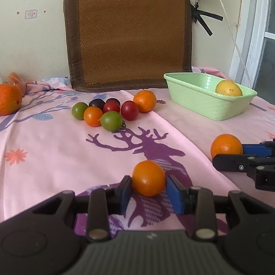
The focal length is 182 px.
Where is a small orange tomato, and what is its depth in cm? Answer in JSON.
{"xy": [148, 181], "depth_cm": 14.6}
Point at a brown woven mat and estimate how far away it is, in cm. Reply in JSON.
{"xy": [128, 36], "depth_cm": 45.0}
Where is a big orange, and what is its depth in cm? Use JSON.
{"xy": [5, 99], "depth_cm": 24.3}
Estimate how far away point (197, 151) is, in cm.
21.9
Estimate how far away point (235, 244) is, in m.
0.050
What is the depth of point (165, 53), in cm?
52.0
